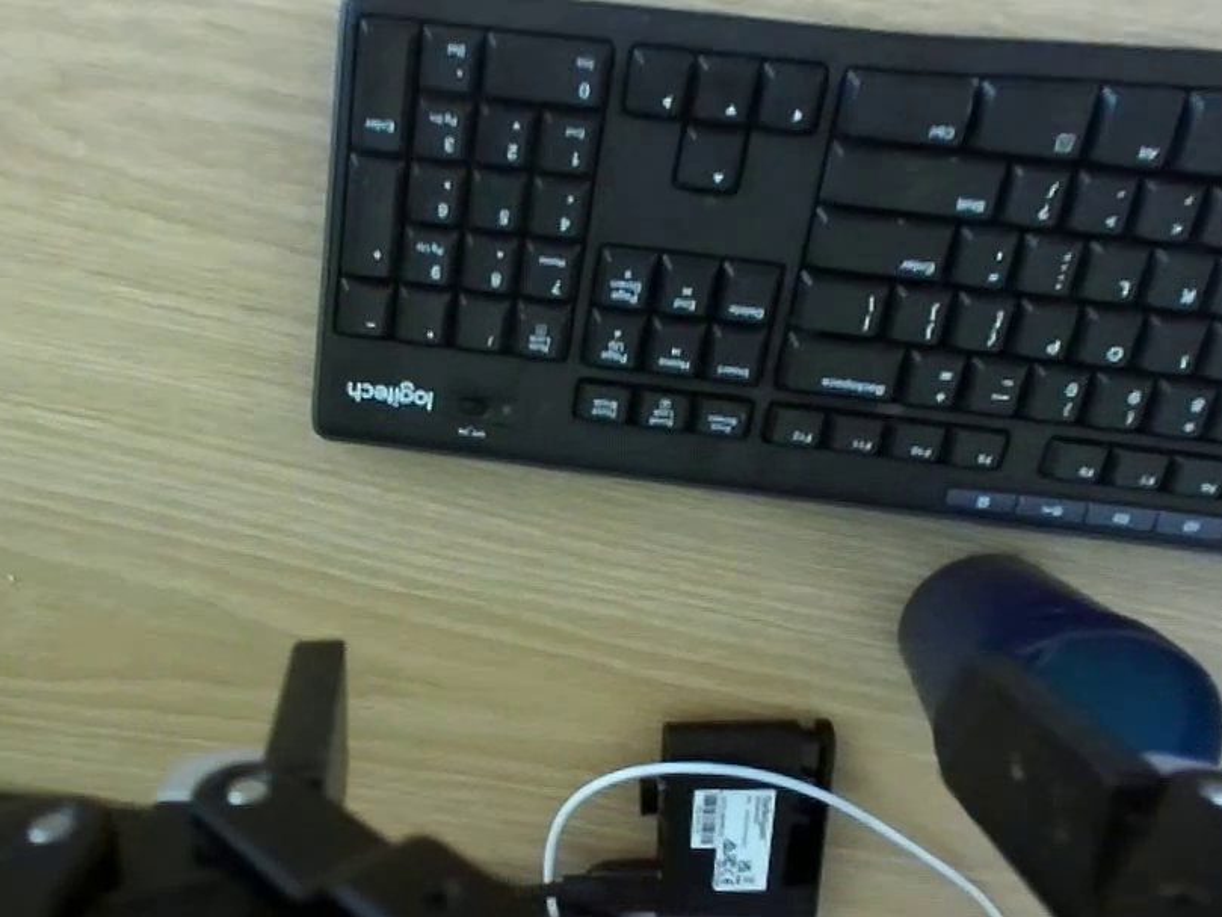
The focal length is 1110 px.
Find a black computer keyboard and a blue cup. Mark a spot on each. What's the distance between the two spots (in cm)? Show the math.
Black computer keyboard: at (973, 277), depth ≈ 33.6 cm
Blue cup: at (987, 606), depth ≈ 34.7 cm
Gap in the image plane ≈ 10.1 cm
Depth gap = 34.7 − 33.6 = 1.1 cm
Total distance = √(gap in the image plane² + depth gap²) = √(10.1² + 1.1²) = 10.2 cm
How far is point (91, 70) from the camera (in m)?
0.356
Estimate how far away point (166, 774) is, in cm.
45.5
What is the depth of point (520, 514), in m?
0.400
